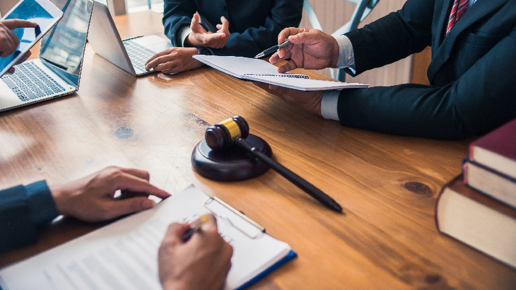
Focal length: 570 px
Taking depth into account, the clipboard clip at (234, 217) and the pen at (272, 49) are 476 mm apart.
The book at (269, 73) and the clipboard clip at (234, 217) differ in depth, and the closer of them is the clipboard clip.
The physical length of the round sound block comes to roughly 114 mm.
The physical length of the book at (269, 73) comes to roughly 298 mm.
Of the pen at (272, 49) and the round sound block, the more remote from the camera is the pen.
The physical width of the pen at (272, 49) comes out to 9 mm.
